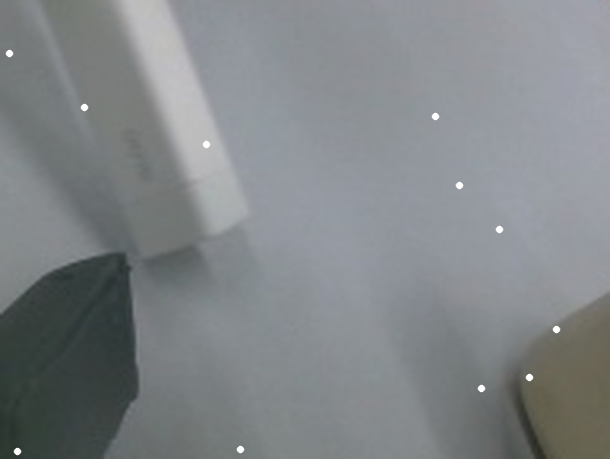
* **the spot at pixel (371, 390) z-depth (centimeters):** 17
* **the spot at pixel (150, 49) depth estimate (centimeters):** 14
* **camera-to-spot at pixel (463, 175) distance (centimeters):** 24
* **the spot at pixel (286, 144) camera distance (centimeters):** 20
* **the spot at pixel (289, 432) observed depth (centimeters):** 15
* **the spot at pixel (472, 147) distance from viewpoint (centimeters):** 26
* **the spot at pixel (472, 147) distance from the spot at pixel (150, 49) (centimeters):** 15
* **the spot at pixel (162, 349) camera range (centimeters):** 14
